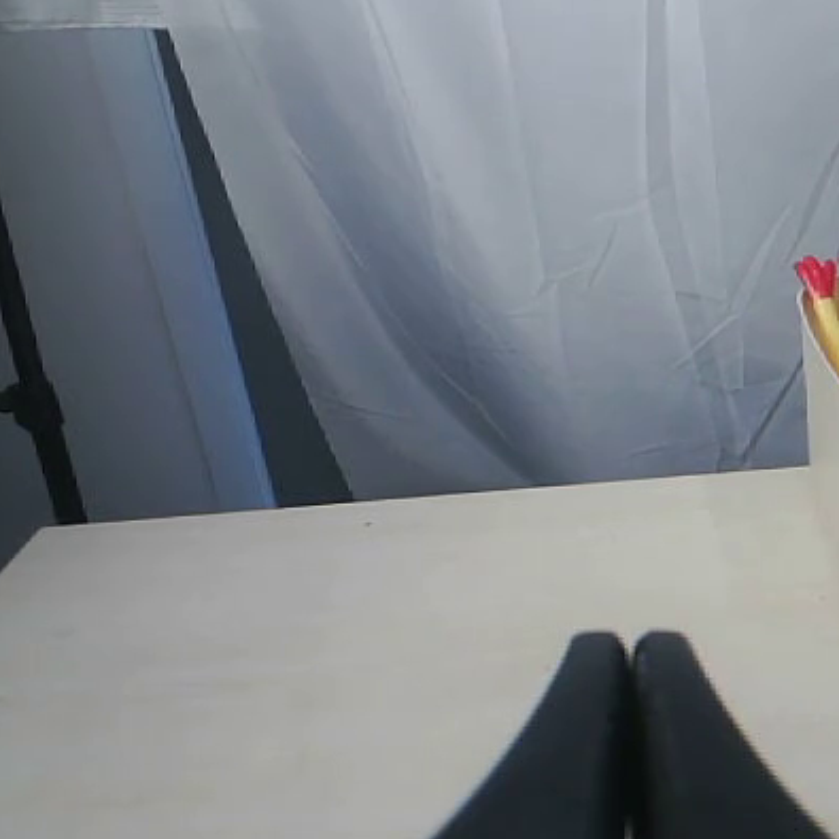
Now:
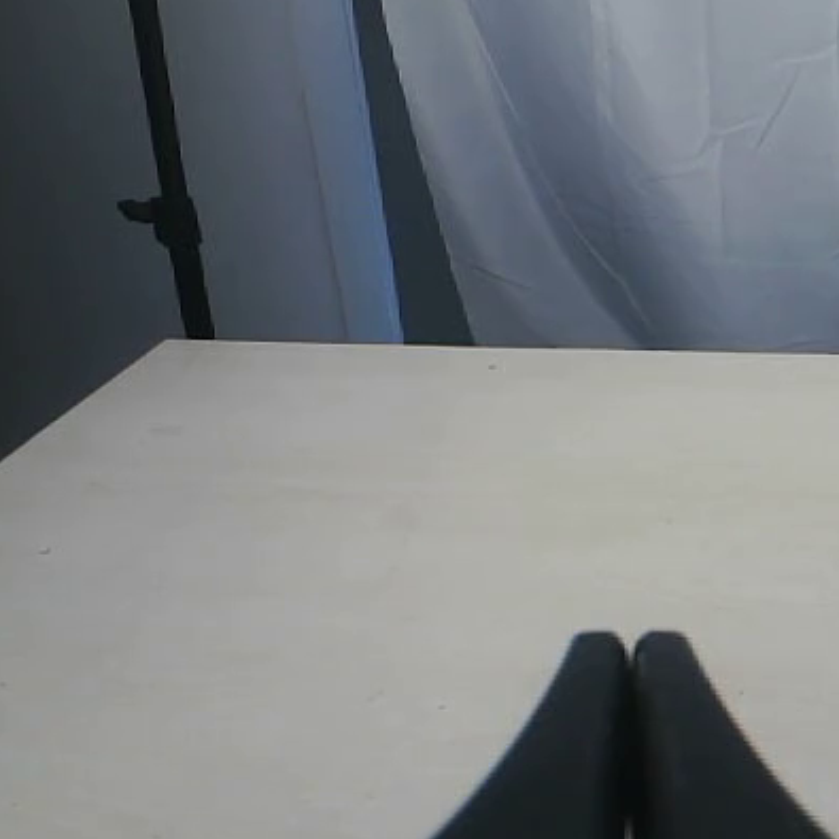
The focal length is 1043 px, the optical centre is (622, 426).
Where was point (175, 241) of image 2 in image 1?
[37, 426]
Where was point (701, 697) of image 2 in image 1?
on the gripper
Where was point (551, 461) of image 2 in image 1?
[433, 621]
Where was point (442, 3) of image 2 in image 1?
[281, 173]
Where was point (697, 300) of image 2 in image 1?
[550, 420]
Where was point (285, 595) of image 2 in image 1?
[203, 797]
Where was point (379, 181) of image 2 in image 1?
[231, 329]
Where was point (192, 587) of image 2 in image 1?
[112, 800]
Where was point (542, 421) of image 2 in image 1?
[421, 579]
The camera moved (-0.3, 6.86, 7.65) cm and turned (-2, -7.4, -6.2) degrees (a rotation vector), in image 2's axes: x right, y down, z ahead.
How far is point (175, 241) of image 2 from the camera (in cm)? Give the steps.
Match in image 1: (37, 426)
Lens distortion: small
Without the rotation = (37, 426) rotated by (2, 7.4, 6.2) degrees = (207, 338)
Disparity in y = 338 - 241 = 97 px
Pixels from centre = 338 - 426 = -88 px
Depth = (focal length · move down - pixels from centre · move ahead) / disparity = (1043 · 6.86 - (-88) · 7.65) / 97 = (7154.98 - (-673.2)) / 97 = 7828.18 / 97 = 80.7 cm
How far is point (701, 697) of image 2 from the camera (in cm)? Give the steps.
Match in image 1: it moves with the camera, so can't triangulate
Estimated depth ≈ 9.9 cm
